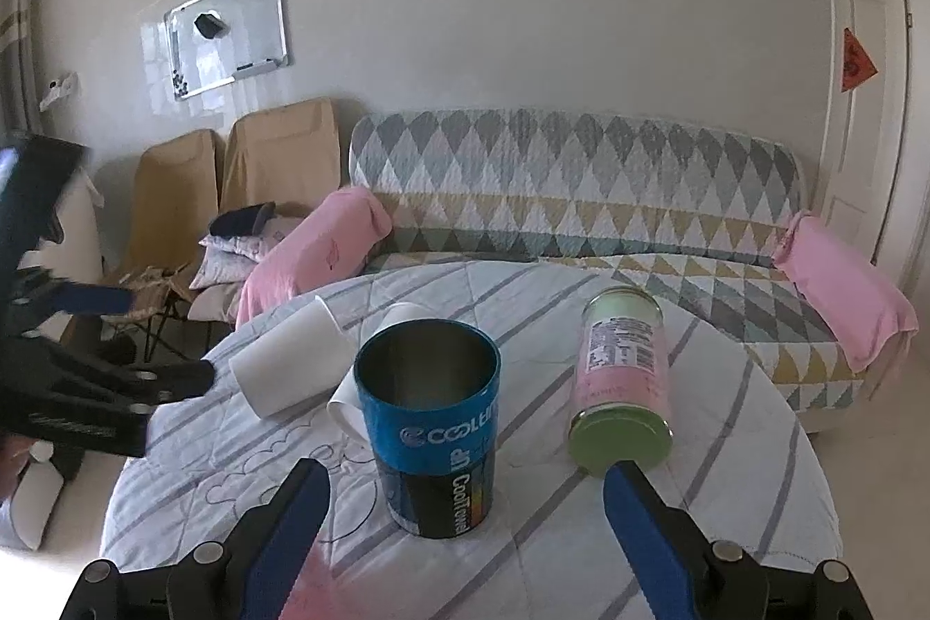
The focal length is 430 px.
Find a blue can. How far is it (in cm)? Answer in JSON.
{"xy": [435, 429], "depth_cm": 17.5}
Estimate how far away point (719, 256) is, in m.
1.224
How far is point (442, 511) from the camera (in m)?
0.211
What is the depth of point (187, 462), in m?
0.271
